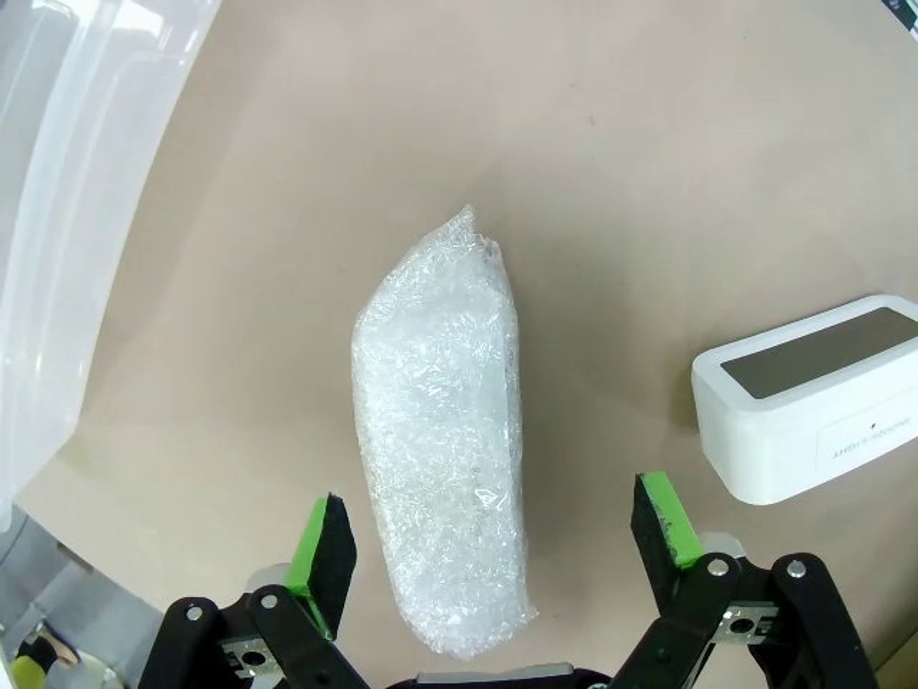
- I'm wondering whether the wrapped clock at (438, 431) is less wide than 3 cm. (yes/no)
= no
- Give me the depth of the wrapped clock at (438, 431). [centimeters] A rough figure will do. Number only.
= 17
